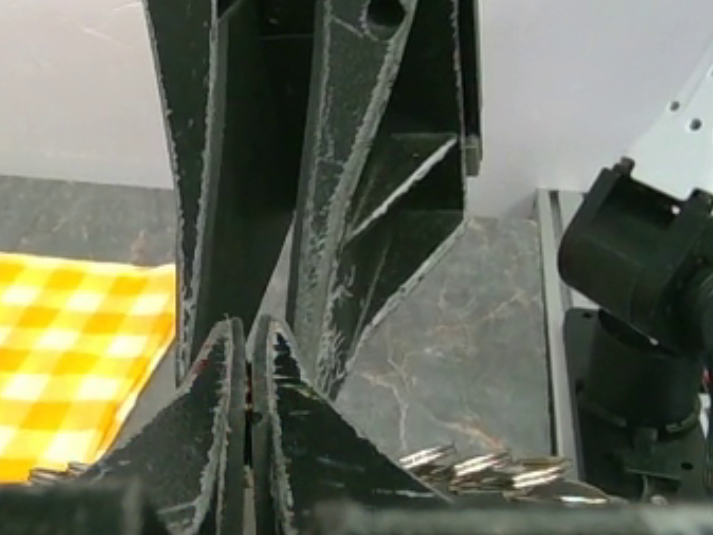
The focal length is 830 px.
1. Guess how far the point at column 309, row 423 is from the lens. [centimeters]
9.9 cm.
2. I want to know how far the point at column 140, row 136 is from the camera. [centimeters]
81.0 cm.
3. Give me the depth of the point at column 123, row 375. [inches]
20.8 in.
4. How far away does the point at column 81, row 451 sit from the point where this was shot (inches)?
18.4 in.
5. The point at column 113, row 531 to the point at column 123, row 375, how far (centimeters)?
51.8 cm.
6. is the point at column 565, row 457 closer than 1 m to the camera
Yes.
